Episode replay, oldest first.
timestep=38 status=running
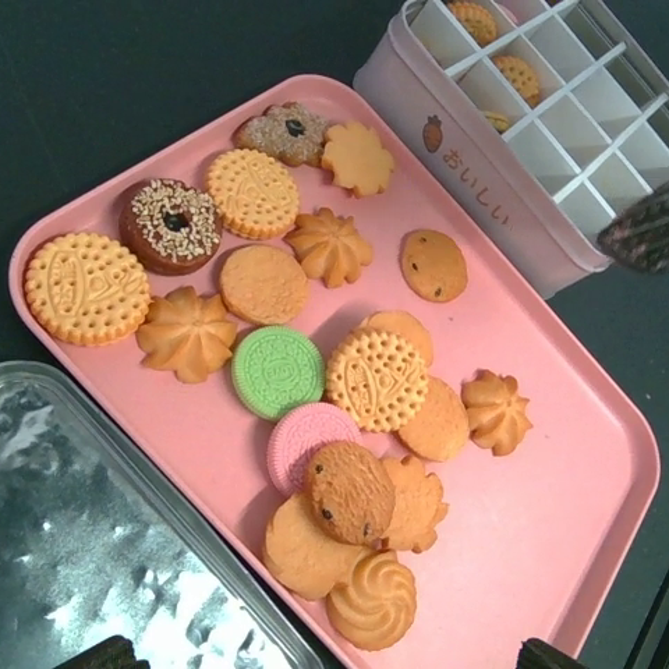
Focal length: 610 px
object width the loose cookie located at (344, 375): 2.0 inches
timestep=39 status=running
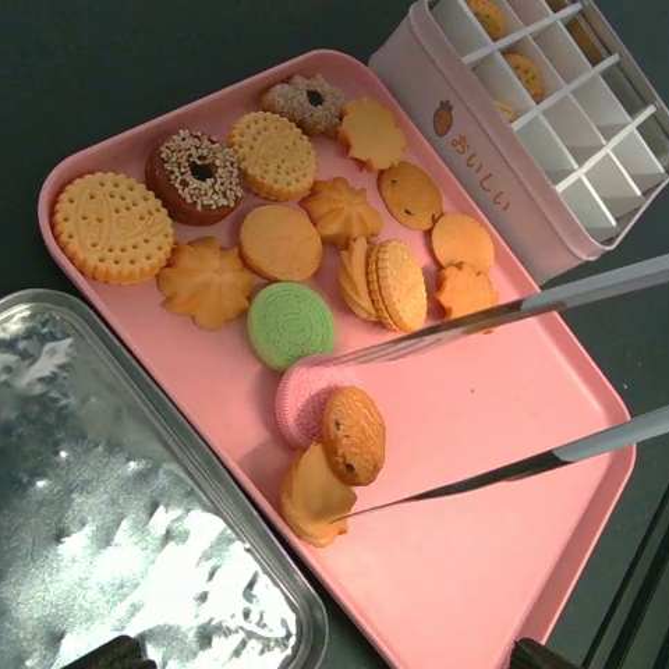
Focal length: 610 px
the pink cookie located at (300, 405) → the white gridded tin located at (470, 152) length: 7.4 inches
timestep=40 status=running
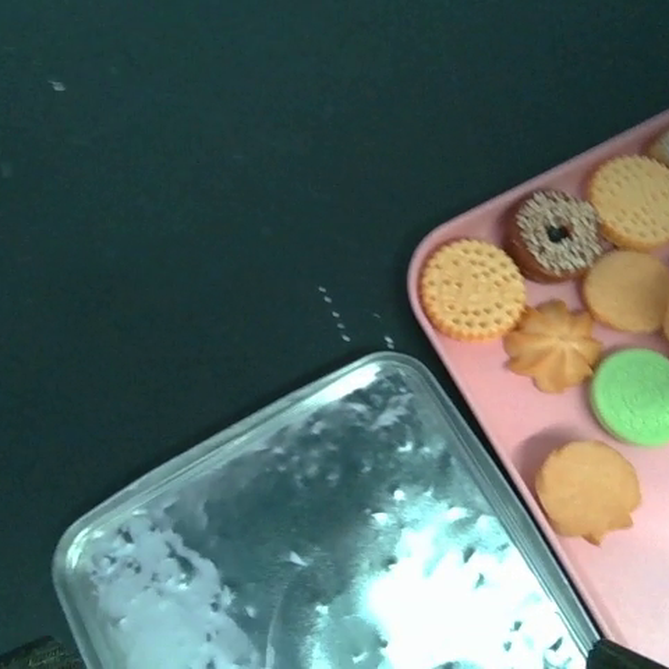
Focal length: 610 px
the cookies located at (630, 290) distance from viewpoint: 11.0 inches
